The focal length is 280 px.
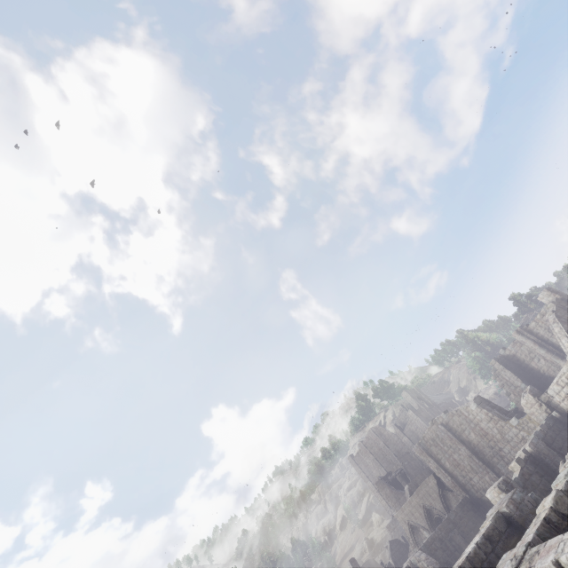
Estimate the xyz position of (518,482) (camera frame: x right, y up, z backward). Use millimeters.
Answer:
(14155, -11961, -17125)

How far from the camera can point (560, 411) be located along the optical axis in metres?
21.6

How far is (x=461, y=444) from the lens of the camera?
28.5m

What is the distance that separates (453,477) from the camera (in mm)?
30594

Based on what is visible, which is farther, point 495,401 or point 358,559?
point 358,559

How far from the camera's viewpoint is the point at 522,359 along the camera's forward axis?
31.1m

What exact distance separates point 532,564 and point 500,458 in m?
26.5

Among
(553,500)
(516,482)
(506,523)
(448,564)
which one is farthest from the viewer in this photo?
(448,564)

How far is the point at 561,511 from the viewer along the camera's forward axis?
25.2 ft

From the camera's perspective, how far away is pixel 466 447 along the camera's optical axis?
28219 millimetres

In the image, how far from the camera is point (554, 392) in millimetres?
21688

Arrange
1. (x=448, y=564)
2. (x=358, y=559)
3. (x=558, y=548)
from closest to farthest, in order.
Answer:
(x=558, y=548) → (x=448, y=564) → (x=358, y=559)

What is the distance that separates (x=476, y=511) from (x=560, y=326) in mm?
20169

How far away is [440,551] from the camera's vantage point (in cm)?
2528

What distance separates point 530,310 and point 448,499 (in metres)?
56.1

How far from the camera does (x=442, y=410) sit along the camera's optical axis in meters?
60.9

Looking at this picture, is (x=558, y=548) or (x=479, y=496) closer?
(x=558, y=548)

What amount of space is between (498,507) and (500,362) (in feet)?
86.5

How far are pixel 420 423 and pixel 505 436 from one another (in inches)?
1283

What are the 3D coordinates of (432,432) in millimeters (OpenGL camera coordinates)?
(16496, -16496, -31516)

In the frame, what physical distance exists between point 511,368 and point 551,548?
3280cm

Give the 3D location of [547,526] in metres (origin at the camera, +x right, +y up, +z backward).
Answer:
(6.88, -6.34, -7.42)

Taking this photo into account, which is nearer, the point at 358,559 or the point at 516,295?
the point at 516,295
